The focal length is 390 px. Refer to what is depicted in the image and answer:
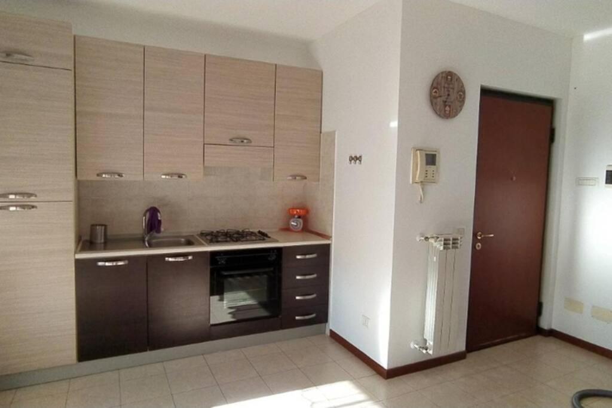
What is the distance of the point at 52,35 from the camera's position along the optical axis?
7.97 ft

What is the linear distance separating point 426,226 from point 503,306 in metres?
1.22

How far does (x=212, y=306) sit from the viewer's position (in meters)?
3.05

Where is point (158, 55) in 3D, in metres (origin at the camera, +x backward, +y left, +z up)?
(-2.91, 1.10, 1.12)

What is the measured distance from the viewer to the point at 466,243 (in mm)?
2986

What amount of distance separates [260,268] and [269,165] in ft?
2.91

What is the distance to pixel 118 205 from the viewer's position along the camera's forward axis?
3215 mm

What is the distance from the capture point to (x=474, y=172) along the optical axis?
2.99 metres

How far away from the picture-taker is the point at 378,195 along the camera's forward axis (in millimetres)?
2818

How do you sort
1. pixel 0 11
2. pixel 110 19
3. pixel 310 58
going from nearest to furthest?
pixel 0 11, pixel 110 19, pixel 310 58

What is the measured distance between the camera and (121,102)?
111 inches

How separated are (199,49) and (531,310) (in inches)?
148

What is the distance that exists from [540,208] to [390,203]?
5.57 feet

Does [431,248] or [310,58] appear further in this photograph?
[310,58]

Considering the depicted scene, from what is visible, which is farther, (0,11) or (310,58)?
(310,58)

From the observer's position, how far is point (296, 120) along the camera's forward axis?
3.45 m

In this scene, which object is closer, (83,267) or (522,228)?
(83,267)

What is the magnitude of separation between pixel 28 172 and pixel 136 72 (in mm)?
1008

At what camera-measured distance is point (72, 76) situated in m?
2.52

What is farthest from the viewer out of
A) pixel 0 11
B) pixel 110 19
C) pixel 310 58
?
pixel 310 58

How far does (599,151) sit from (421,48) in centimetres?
183

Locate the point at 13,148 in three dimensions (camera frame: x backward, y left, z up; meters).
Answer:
(-2.39, 1.80, 0.34)

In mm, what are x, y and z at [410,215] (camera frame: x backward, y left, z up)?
(-2725, -732, -84)
